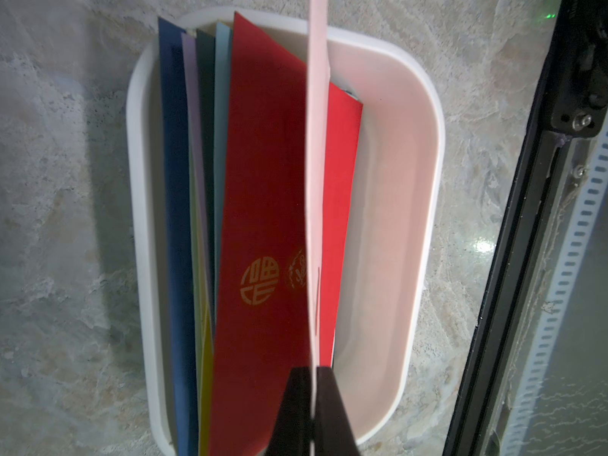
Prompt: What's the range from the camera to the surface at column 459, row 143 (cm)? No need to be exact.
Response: 23 cm, roughly.

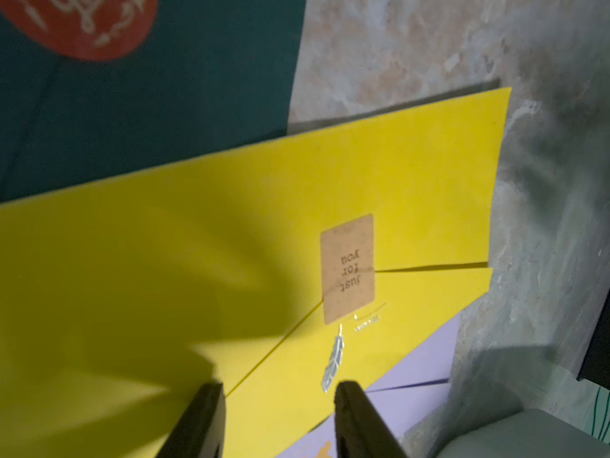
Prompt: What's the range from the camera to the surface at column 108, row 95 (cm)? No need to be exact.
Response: 6 cm, roughly.

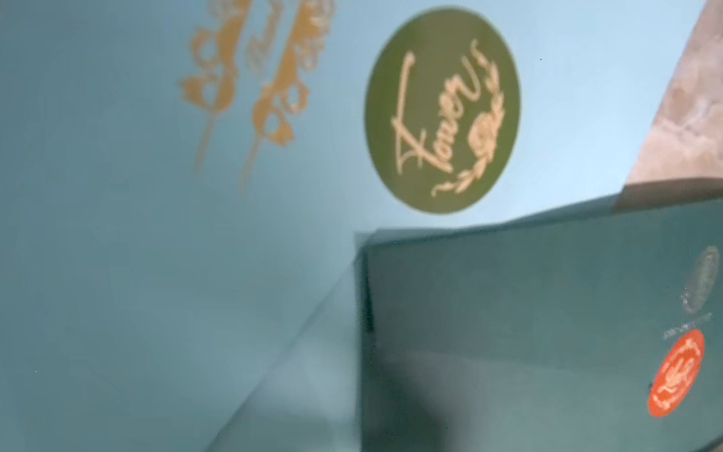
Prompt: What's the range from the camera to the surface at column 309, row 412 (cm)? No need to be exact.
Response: 8 cm, roughly.

